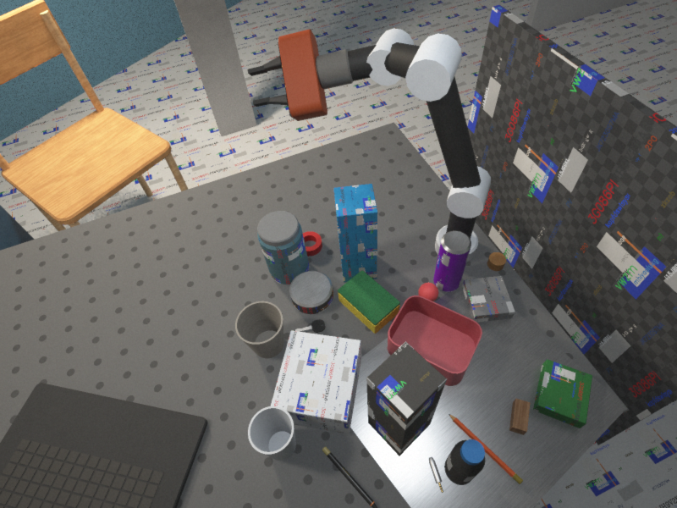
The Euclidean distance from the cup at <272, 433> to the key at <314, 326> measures 8.1in.
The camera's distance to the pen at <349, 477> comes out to 26.9in.
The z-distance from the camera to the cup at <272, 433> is 28.6in.
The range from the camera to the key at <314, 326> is 33.3in.
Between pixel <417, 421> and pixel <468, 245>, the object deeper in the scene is pixel <468, 245>.
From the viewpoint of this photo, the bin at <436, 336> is 32.2in away.
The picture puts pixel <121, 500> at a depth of 26.8in.
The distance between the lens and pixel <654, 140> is 31.4in.
